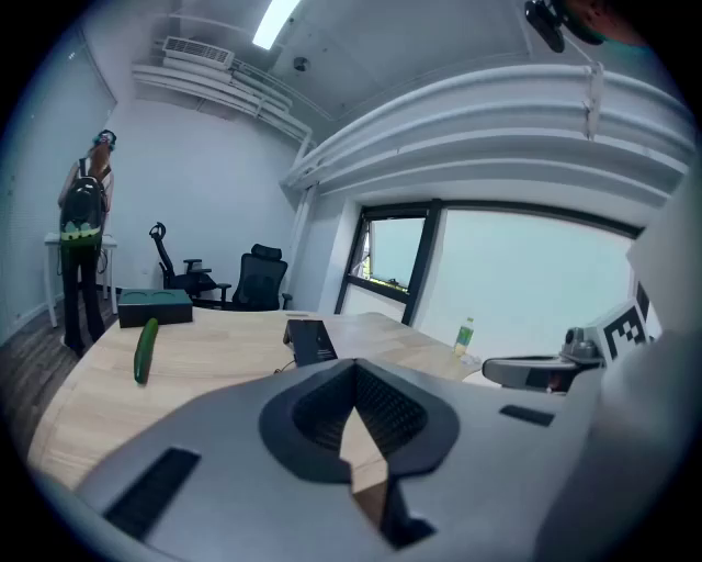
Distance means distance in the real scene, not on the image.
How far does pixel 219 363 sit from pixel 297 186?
93.75 inches

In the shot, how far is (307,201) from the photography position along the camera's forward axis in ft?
6.593

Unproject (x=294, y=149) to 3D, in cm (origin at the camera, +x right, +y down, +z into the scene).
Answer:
(-87.7, -199.5, 208.4)

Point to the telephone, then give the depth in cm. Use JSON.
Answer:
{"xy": [310, 340], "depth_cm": 43.5}

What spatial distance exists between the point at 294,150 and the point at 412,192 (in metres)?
2.051

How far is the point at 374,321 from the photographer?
1004 millimetres

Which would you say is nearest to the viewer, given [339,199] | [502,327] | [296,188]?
[502,327]

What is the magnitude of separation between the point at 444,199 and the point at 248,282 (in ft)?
6.401

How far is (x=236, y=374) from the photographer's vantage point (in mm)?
295

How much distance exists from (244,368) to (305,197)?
2194mm

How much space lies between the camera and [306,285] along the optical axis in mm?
2059

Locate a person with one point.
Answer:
(82, 251)

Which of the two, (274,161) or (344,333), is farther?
(274,161)

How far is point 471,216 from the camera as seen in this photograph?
107.0 cm

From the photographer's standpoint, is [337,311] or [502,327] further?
[337,311]

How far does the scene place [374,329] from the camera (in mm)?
838

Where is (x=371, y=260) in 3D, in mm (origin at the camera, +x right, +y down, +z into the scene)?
(243, -239, 2040)

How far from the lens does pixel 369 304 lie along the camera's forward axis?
170.0 cm

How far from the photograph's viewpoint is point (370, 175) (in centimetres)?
148.5
